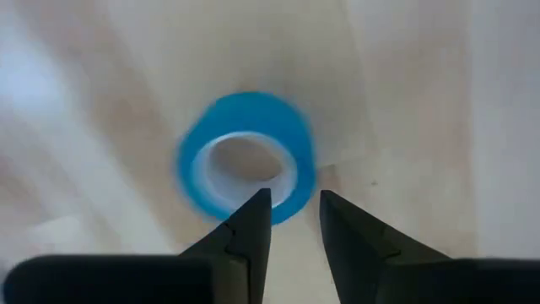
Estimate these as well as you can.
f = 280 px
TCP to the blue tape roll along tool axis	23 millimeters
